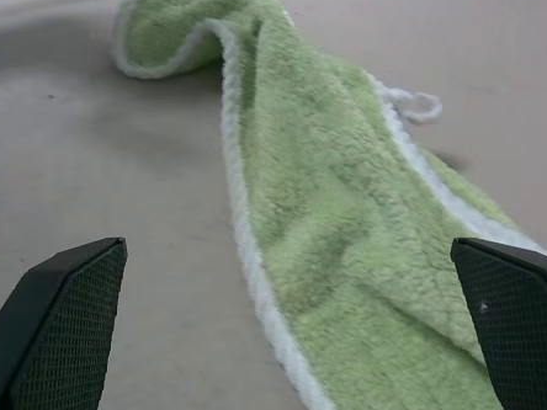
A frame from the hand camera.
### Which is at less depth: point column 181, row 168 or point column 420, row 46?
Point column 181, row 168.

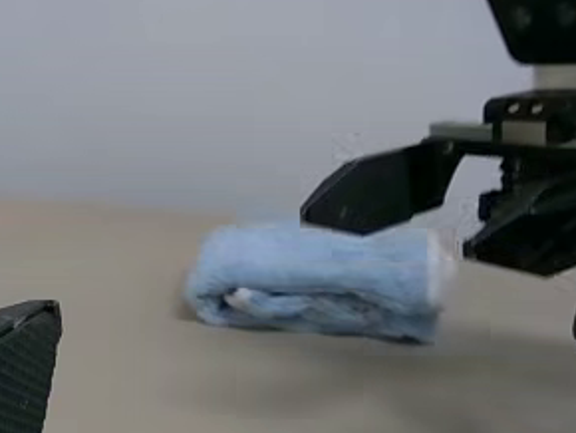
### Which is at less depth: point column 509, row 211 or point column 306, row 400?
Point column 509, row 211.

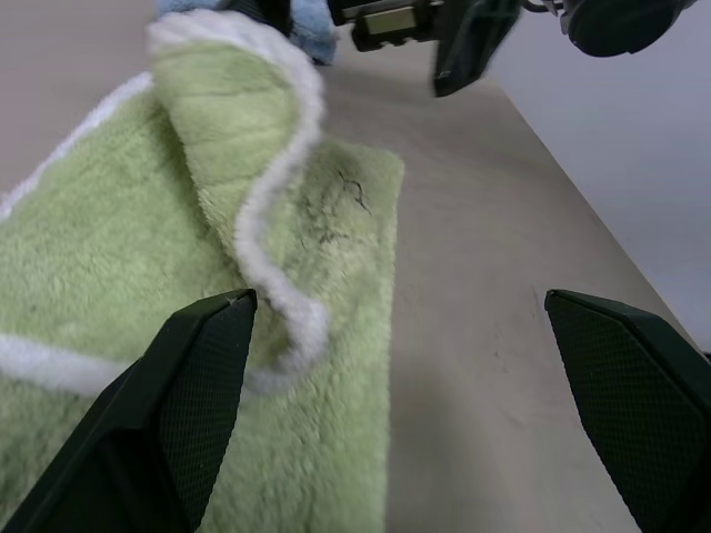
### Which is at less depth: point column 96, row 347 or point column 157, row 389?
Point column 157, row 389.

